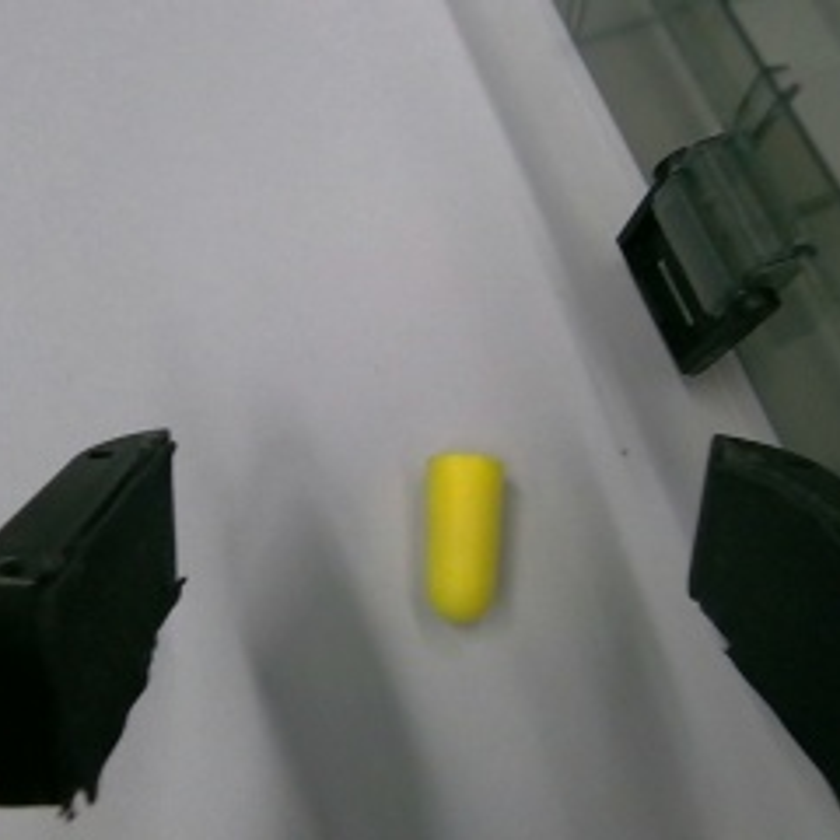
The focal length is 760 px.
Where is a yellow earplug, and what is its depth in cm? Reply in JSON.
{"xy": [467, 474], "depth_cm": 11.4}
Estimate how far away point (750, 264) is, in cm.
10.1
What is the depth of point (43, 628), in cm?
5.9
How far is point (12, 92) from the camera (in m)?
0.158
